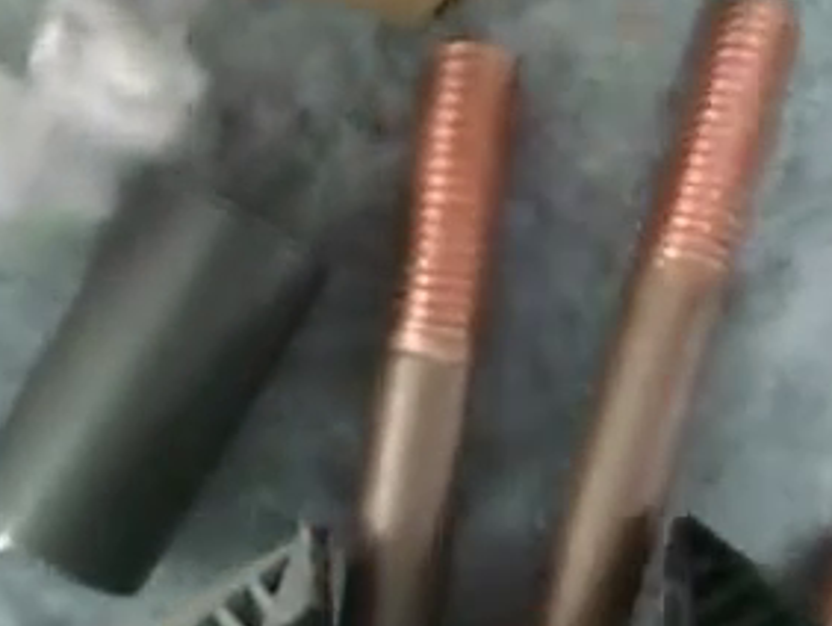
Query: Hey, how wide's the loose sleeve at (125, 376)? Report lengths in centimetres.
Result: 1.8 centimetres
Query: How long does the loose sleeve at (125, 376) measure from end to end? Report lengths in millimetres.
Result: 34 millimetres
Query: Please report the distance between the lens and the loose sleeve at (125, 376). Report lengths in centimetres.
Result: 11.3 centimetres
